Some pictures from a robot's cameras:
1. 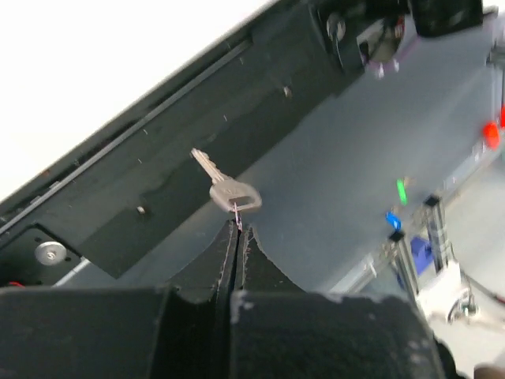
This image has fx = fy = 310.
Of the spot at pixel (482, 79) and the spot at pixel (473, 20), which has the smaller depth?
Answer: spot at pixel (473, 20)
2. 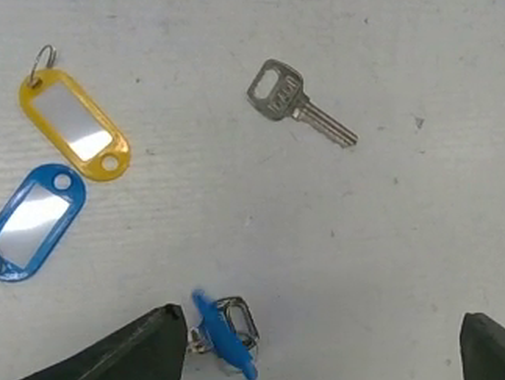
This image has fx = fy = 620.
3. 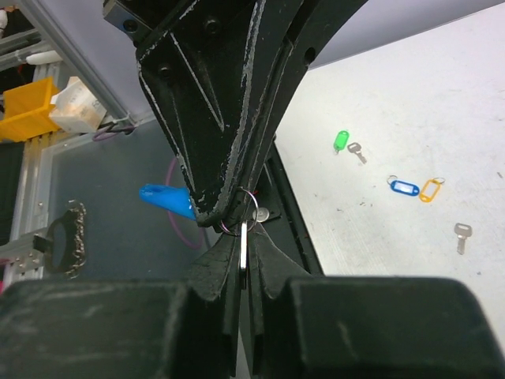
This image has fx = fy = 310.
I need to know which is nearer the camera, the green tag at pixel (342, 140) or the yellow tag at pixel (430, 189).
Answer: yellow tag
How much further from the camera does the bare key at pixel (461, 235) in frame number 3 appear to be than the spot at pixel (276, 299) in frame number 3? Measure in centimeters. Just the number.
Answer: 45.5
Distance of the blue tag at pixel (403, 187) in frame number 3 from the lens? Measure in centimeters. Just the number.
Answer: 55.6
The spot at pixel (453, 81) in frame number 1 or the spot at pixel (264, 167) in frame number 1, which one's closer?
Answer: spot at pixel (264, 167) in frame number 1
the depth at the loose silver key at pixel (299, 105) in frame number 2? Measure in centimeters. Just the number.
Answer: 27.4
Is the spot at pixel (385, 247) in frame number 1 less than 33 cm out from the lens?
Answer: No
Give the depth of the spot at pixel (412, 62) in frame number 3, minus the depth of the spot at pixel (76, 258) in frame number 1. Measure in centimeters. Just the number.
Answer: 32.7
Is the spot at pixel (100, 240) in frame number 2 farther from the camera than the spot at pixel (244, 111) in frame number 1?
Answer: No
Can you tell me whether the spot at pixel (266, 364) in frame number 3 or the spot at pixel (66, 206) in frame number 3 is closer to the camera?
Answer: spot at pixel (266, 364) in frame number 3
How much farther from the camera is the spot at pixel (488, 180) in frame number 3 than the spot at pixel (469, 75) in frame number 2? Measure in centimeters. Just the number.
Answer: 23.6
